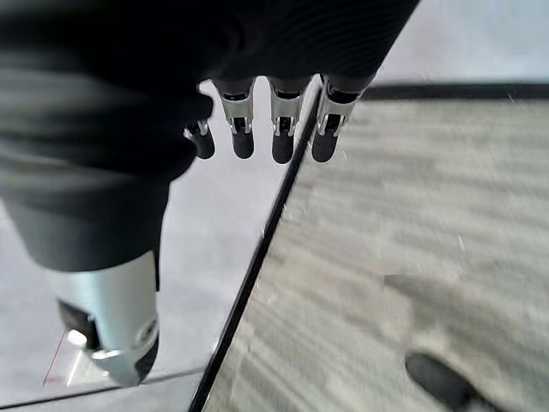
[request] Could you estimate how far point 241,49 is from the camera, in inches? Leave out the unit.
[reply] 2.7
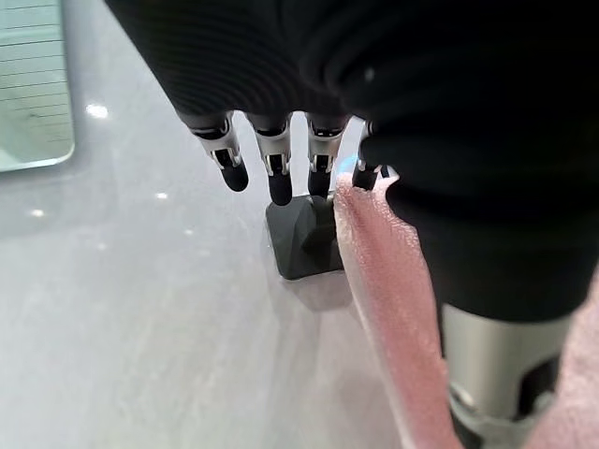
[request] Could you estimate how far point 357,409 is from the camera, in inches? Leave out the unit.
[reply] 7.4
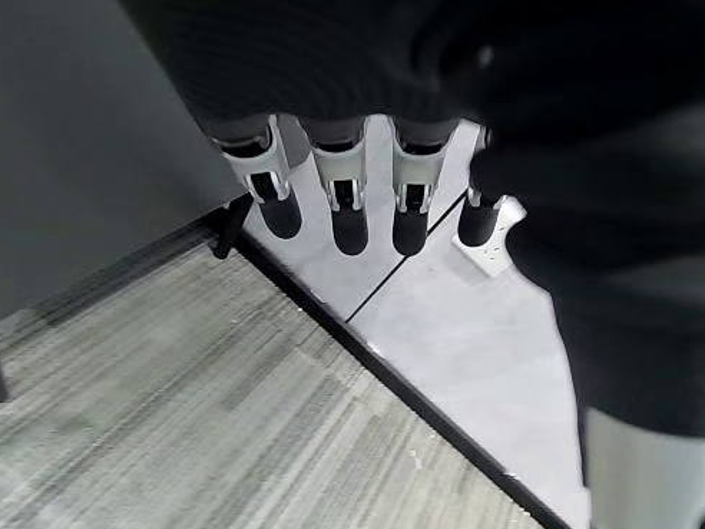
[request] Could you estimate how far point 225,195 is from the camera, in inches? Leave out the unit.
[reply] 20.7
